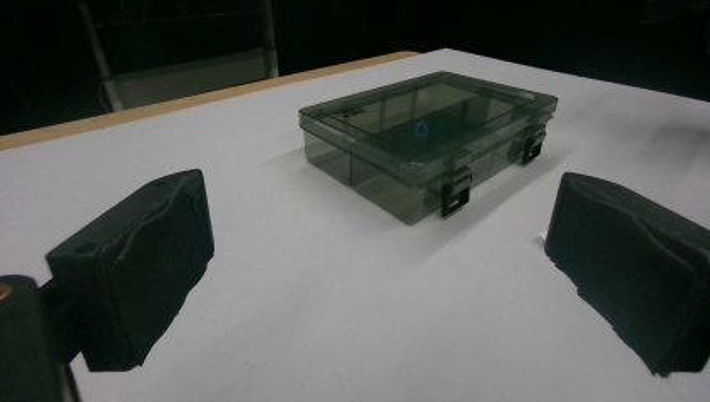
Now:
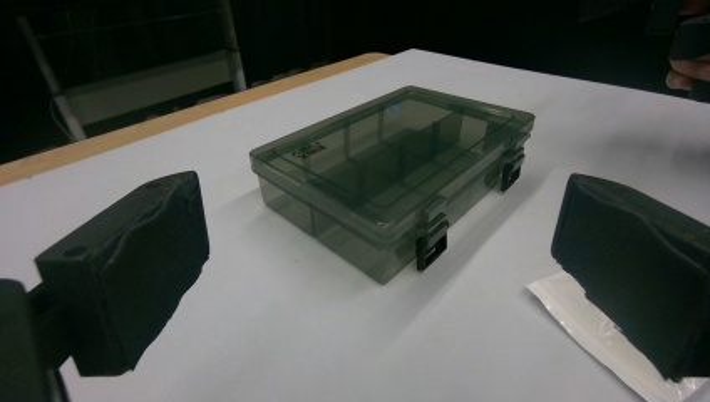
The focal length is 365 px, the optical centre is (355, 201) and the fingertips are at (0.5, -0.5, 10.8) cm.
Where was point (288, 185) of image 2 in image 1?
[333, 137]
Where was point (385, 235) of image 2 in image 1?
[417, 174]
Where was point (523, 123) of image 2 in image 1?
[546, 103]
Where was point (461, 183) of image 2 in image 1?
[486, 144]
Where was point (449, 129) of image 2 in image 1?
[477, 110]
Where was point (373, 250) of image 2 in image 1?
[405, 193]
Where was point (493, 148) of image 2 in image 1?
[518, 118]
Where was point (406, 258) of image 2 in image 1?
[432, 207]
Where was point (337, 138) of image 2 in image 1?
[374, 110]
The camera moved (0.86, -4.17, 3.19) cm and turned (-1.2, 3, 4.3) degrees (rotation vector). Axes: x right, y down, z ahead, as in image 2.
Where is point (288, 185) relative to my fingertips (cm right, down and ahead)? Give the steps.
Same point in image 1: (333, 137)
Lens distortion: small
Corrected for the turn = (333, 137) rotated by (1.2, -3, -4.3) degrees = (309, 131)
Parallax in y = 131 - 185 = -54 px
Pixels from centre = 131 - 201 = -70 px
Depth = (focal length * move down - pixels from centre * move ahead) / parallax = (365 * (-4.17) - (-70) * 3.19) / (-54) = (-1522.05 - (-223.3)) / (-54) = -1298.75 / (-54) = 24.1 cm
Right of the camera = (x - centre x) * depth / focal length = (288 - 355) * 24.1 / 365 = -4.4 cm
Down from the camera = (y - centre y) * depth / focal length = (185 - 201) * 24.1 / 365 = -1.1 cm
From the fingertips = (right, down, depth) - fingertips = (-4.4, -1.1, 24.1) - (0.5, -0.5, 10.8) = (-4.9, -0.6, 13.3) cm
Between the fingers? no
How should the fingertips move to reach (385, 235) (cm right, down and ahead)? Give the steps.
Same point in image 1: (417, 174)
Lens distortion: small
Corrected for the turn = (417, 174) rotated by (1.2, -3, -4.3) degrees = (395, 163)
Parallax in y = 163 - 235 = -72 px
Pixels from centre = 163 - 201 = -38 px
Depth = (focal length * move down - pixels from centre * move ahead) / parallax = (365 * (-4.17) - (-38) * 3.19) / (-72) = (-1522.05 - (-121.22)) / (-72) = -1400.83 / (-72) = 19.5 cm
Right of the camera = (x - centre x) * depth / focal length = (385 - 355) * 19.5 / 365 = 1.6 cm
Down from the camera = (y - centre y) * depth / focal length = (235 - 201) * 19.5 / 365 = 1.8 cm
From the fingertips = (right, down, depth) - fingertips = (1.6, 1.8, 19.5) - (0.5, -0.5, 10.8) = (1.1, 2.3, 8.7) cm
Between the fingers? no
